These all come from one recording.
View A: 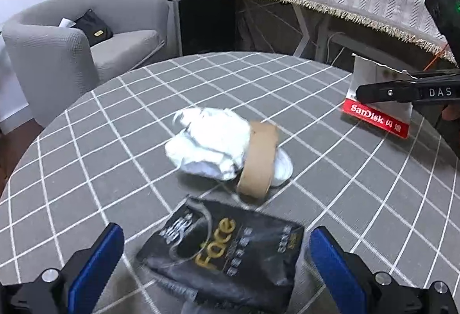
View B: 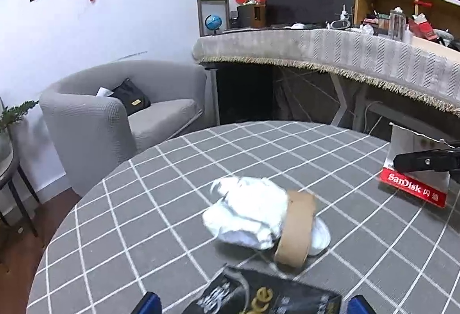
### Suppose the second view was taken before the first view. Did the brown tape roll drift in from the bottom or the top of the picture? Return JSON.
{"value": "the bottom"}

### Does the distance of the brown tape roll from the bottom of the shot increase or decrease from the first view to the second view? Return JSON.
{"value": "decrease"}

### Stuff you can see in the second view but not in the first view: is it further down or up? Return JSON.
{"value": "up"}

